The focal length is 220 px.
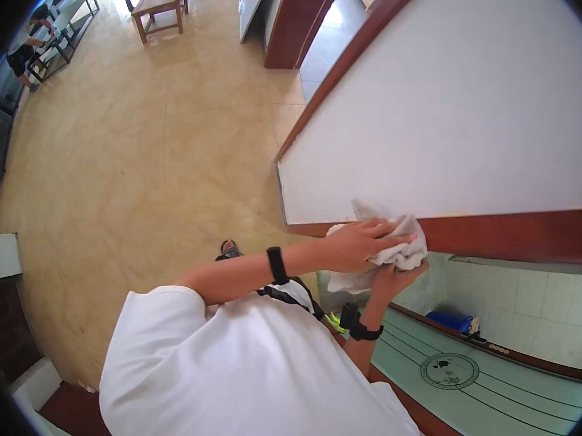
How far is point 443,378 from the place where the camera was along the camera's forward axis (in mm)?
542

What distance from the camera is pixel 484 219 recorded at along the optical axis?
0.779 ft

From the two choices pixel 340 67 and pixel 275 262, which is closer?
pixel 275 262

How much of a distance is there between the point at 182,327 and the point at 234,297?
0.442ft

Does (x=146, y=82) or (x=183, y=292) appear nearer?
(x=183, y=292)

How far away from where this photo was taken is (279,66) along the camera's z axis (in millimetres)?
1373

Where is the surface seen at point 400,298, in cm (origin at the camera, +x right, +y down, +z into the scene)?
(87.9, 65.5, 156.7)

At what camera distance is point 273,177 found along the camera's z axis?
1434mm

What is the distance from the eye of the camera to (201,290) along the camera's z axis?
34.0cm

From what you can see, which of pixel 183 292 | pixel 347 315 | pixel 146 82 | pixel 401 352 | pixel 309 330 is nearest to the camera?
pixel 183 292

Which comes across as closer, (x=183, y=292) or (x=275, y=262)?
(x=183, y=292)

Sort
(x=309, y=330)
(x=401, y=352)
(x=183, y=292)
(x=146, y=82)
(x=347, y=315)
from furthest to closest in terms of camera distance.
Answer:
(x=146, y=82) > (x=401, y=352) > (x=347, y=315) > (x=309, y=330) > (x=183, y=292)

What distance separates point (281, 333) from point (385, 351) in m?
0.85

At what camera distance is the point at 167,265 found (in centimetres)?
130.4

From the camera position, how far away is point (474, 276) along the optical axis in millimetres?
1580

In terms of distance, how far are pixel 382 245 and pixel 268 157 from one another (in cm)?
122.7

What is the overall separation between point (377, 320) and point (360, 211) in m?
0.24

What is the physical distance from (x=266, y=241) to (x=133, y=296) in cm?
110.0

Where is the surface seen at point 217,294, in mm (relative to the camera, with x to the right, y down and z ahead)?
(-125, 129, 349)

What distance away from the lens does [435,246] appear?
1.041 feet

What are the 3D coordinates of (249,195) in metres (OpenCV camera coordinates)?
(-0.264, -0.146, 1.410)

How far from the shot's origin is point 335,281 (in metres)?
0.51

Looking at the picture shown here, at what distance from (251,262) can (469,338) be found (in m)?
1.09
